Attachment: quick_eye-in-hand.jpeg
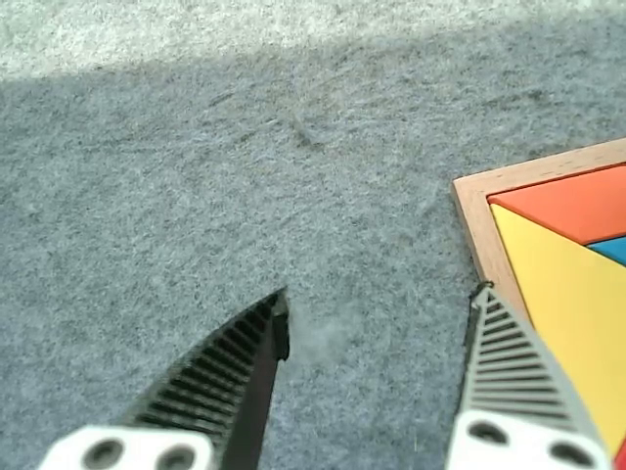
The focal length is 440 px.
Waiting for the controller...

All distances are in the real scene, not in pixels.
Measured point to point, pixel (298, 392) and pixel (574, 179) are 5 inches apart.
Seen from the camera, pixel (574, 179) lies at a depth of 6 inches.
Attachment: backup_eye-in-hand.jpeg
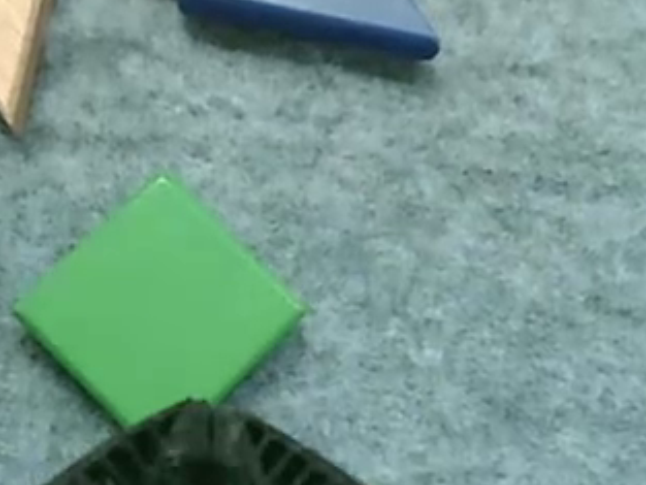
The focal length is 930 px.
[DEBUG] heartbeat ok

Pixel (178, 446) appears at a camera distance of 4 inches.
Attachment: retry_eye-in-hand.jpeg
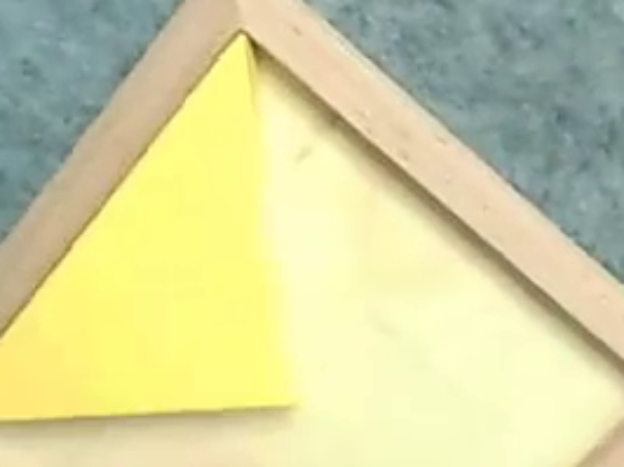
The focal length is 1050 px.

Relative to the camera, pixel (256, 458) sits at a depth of 9 inches.
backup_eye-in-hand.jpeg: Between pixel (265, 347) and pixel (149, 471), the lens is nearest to pixel (149, 471).
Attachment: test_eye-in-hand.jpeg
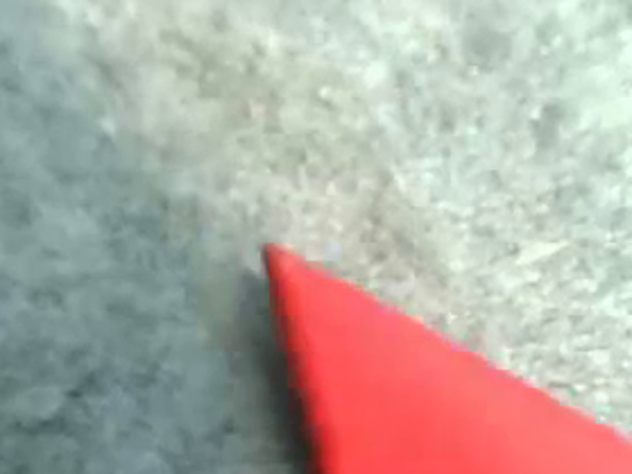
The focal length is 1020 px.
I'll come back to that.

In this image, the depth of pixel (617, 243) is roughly 5 inches.
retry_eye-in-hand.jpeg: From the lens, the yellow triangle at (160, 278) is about 8 inches away.
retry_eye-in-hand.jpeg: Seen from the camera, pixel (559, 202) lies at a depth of 8 inches.
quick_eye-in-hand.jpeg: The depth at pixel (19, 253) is 8 inches.
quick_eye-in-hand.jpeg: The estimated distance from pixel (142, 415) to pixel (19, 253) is 7 inches.
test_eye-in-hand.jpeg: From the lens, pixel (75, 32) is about 4 inches away.
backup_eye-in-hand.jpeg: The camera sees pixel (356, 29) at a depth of 7 inches.
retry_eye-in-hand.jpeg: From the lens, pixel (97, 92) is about 8 inches away.
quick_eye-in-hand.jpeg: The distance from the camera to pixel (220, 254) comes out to 7 inches.
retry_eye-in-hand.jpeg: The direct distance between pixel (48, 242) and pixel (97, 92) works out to 1 inch.
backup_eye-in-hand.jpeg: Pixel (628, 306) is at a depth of 7 inches.
